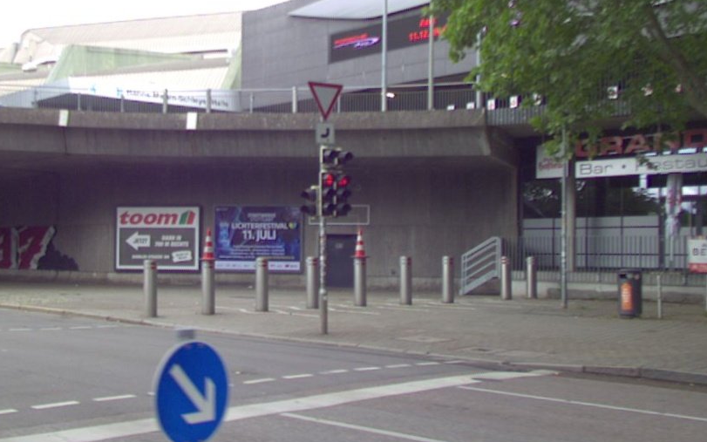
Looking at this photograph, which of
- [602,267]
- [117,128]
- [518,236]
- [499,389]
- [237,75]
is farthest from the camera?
[237,75]

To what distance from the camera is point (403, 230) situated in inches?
1381

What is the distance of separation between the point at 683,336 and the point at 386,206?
19399mm

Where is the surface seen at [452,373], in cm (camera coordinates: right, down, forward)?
(127, 198, 1196)

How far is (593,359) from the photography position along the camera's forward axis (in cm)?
1322

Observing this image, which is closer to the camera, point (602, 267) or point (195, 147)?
point (602, 267)

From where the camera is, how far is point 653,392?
10.5 metres

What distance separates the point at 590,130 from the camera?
2539 centimetres

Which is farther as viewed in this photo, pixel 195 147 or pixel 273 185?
pixel 273 185

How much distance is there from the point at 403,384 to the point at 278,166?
25365 mm

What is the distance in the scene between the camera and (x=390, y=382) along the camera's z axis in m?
10.7

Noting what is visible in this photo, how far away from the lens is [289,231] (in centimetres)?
3528

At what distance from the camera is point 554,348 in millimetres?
15056

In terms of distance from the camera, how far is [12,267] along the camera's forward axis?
134 ft

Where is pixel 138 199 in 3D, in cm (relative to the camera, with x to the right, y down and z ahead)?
(-910, -91, 3588)

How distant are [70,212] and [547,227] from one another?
66.2ft

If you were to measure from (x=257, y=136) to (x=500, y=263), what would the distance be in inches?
372

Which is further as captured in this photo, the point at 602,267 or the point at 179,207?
the point at 179,207

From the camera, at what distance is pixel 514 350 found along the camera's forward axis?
14.8m

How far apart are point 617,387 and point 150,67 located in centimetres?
6324

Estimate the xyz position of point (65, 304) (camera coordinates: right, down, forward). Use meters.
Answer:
(-8.13, 2.31, 23.70)

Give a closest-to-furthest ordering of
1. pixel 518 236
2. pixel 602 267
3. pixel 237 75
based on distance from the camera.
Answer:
pixel 602 267
pixel 518 236
pixel 237 75

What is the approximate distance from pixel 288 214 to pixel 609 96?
14.3 meters
